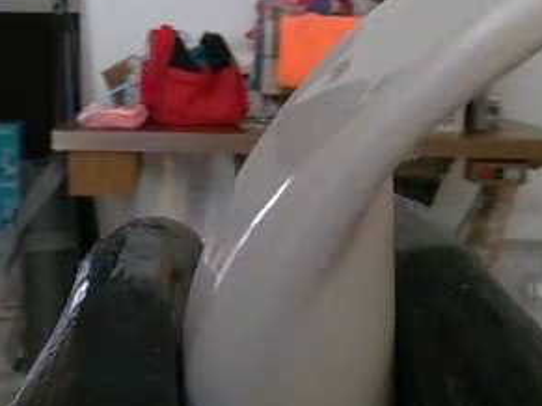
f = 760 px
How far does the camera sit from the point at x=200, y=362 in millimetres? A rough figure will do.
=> 67
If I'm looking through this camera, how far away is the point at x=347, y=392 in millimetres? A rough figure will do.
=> 65
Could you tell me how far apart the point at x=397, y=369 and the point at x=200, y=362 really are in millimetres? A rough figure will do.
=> 18
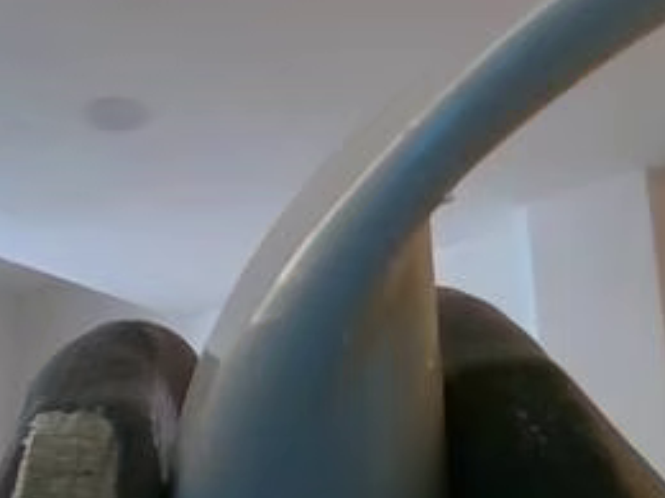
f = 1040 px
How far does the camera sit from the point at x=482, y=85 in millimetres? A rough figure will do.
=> 76
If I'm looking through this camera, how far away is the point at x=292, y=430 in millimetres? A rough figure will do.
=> 66
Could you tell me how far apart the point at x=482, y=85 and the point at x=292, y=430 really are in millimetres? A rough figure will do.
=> 28
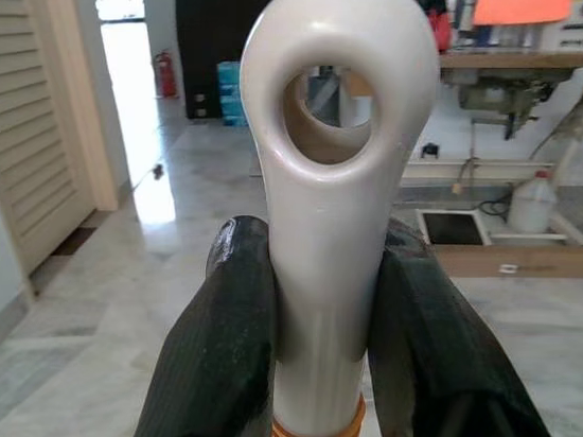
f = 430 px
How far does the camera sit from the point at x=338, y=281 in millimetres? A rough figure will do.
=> 75
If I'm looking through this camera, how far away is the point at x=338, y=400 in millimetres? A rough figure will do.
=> 96
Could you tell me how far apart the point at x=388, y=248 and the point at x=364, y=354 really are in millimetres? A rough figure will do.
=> 25
